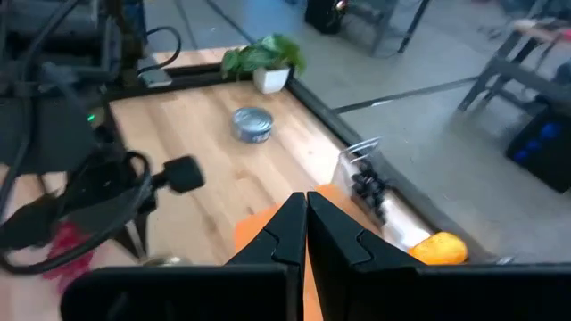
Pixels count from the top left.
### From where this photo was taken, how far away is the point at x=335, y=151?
63.9 cm

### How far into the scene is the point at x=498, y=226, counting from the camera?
181.2 cm

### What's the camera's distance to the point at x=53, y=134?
20.3 cm

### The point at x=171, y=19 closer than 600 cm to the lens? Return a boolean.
true

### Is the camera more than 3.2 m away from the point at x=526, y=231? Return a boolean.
false

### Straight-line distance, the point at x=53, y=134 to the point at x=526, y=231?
241.0 cm

